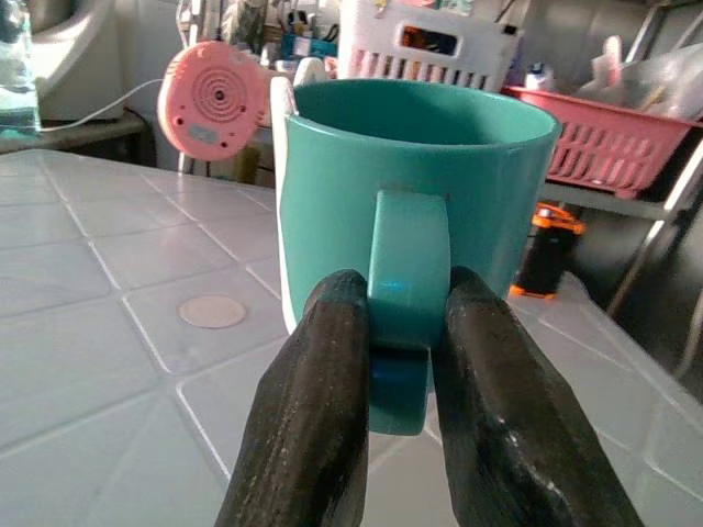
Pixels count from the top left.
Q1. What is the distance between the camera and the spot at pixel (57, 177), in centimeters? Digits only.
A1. 55.1

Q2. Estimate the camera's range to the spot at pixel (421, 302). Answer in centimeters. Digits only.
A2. 8.0

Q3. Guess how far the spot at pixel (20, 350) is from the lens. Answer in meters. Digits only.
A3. 0.251

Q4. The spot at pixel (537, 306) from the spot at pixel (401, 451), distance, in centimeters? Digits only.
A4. 27.4

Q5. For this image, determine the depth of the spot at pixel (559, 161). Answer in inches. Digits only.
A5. 25.2

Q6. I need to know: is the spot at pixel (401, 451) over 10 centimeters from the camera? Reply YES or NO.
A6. YES

